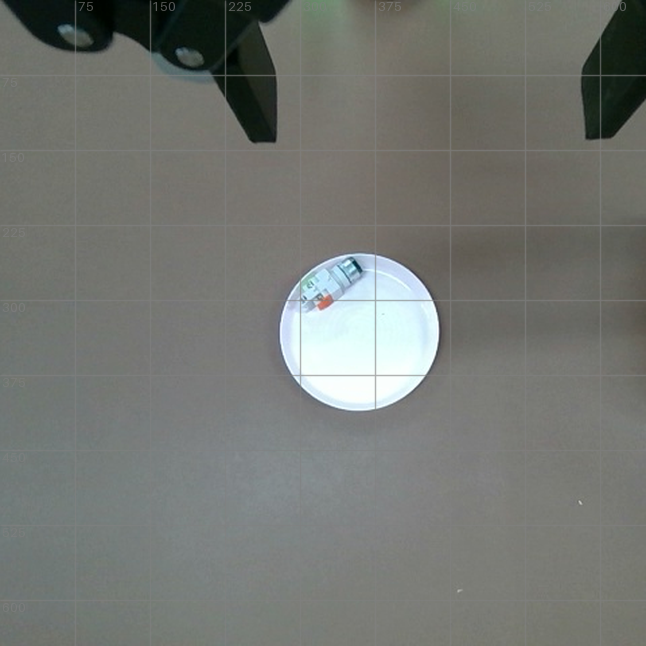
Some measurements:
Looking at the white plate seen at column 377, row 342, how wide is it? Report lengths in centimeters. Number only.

18.6

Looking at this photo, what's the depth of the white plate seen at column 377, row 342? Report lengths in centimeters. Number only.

61.5

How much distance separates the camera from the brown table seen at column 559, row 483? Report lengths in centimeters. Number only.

59.5

